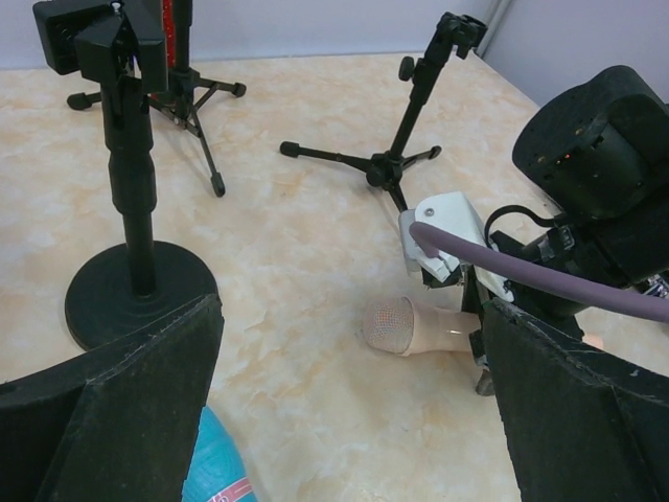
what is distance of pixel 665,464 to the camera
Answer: The depth is 2.4 inches.
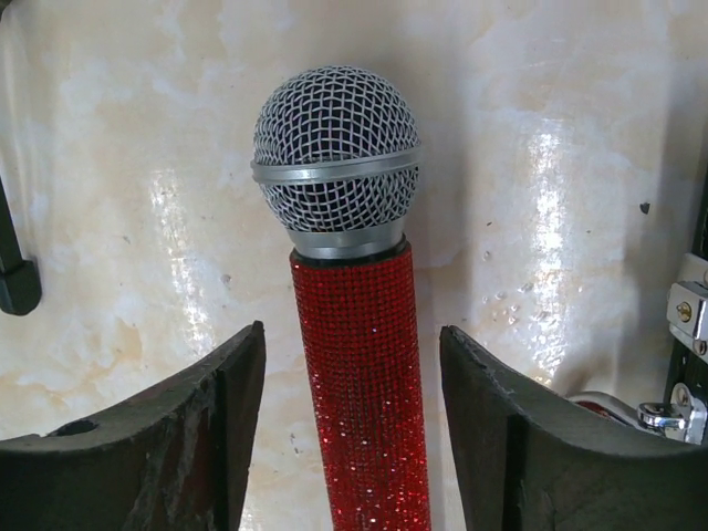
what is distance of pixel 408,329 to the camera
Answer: The depth is 5.8 inches.
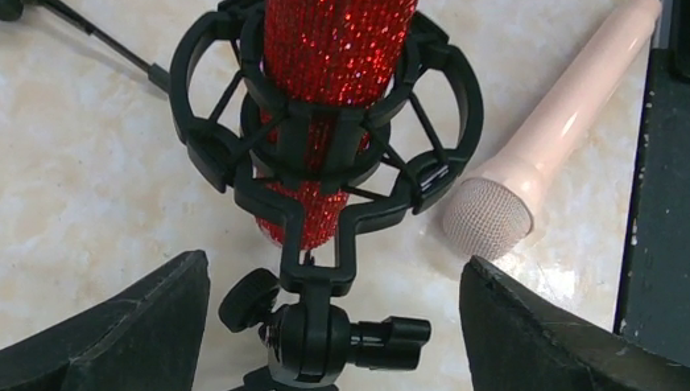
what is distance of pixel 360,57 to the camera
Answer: The depth is 5.7 inches.
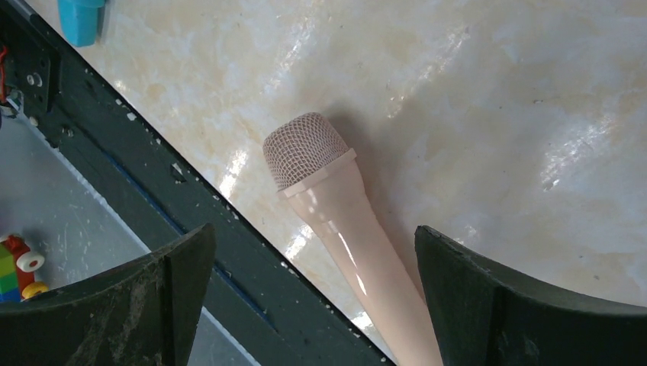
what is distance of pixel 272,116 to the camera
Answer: The depth is 8.6 inches.
